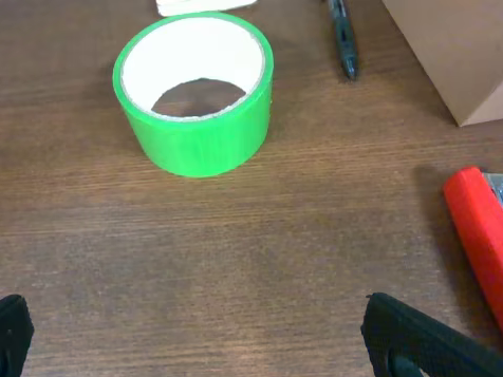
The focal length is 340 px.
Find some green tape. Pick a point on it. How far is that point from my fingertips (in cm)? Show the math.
Where the fingertips would meet: at (198, 312), depth ≈ 9.5 cm
Green tape: at (197, 147), depth ≈ 18.4 cm
Forward = object depth − fingertip depth = 18.4 − 9.5 = 8.9 cm
Right of the fingertips ≈ -0.2 cm
Down from the fingertips ≈ -5.7 cm
Distance = √(forward² + right² + down²) = √(8.9² + (-0.2)² + (-5.7)²) = 10.6 cm
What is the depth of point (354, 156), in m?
0.206
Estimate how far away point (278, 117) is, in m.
0.225
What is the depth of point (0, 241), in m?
0.208
